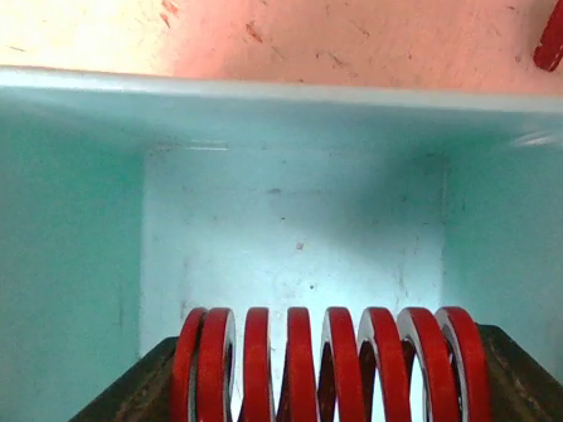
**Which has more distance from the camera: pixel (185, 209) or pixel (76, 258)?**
Pixel (185, 209).

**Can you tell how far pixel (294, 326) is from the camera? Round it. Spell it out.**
Nine centimetres.

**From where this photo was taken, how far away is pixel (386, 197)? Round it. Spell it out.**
Fifteen centimetres.

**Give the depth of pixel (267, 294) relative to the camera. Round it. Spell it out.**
Fifteen centimetres.

